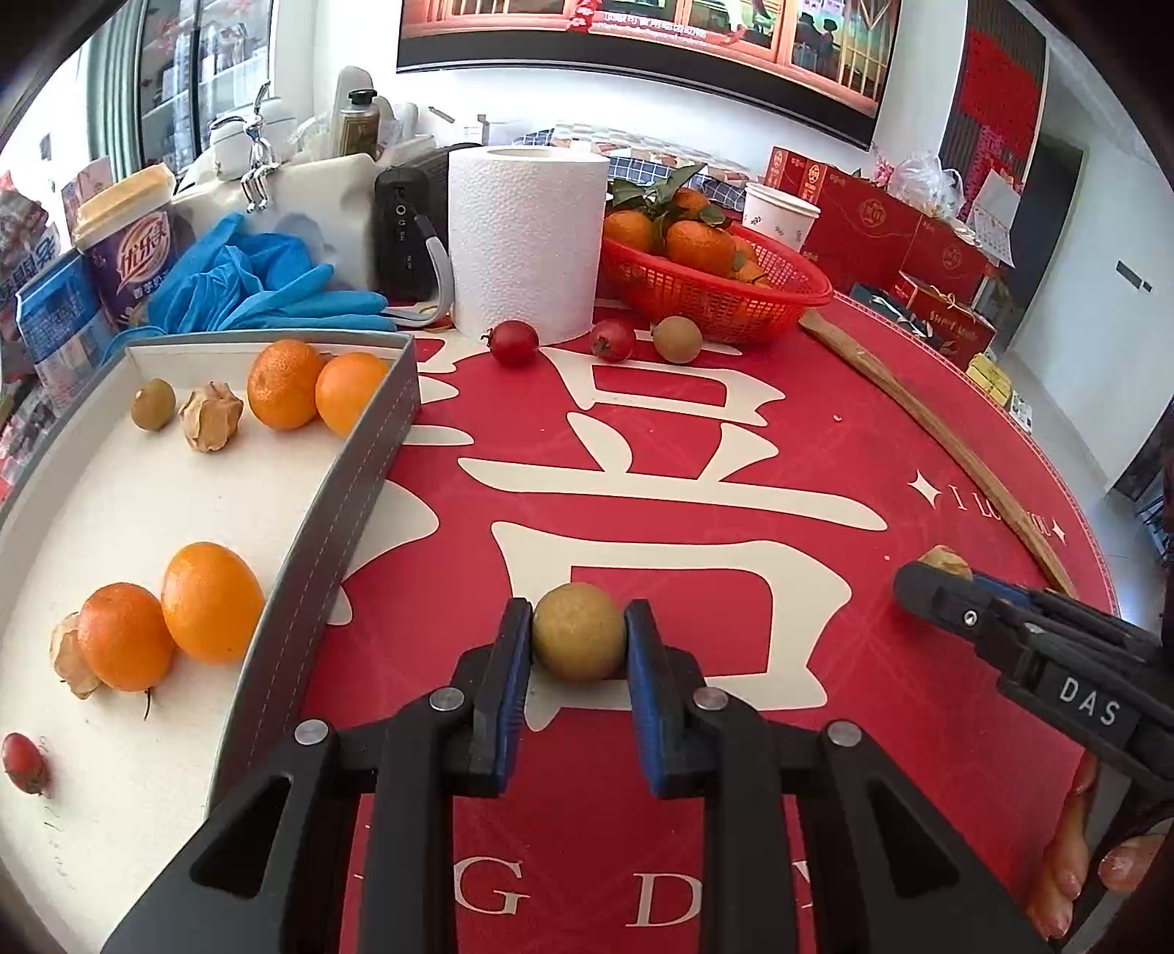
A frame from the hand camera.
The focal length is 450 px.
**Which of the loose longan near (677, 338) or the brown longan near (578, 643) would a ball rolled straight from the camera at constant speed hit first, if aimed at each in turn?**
the brown longan

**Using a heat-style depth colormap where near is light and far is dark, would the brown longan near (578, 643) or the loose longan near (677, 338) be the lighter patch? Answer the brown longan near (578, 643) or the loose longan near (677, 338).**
the brown longan

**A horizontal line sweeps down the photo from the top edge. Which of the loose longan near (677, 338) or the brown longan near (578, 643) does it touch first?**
the loose longan

